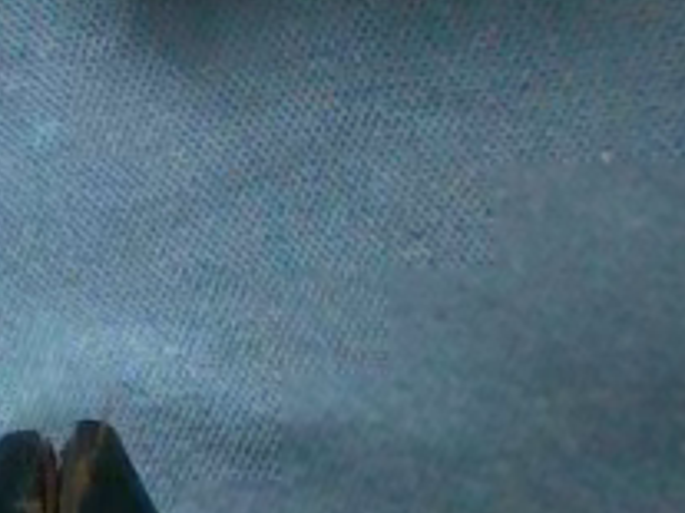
The spot at [597, 435] lies at roughly 15.6 centimeters from the camera.
The estimated depth of the spot at [441, 177] from the camera is 13.6 centimeters.
Looking at the spot at [38, 359] and the spot at [84, 461], the one further back is the spot at [38, 359].
Judging by eye, the spot at [425, 412] is 15.3 centimeters from the camera.
The distance of the spot at [84, 461] from the spot at [38, 359] is about 6.3 centimeters.
In camera coordinates, the spot at [680, 378] has a depth of 15.3 centimeters.
Relative to the camera, the spot at [640, 362] sits at a depth of 15.1 centimeters.
Between the spot at [441, 177] and the spot at [597, 435], the distance is 4.3 centimeters.
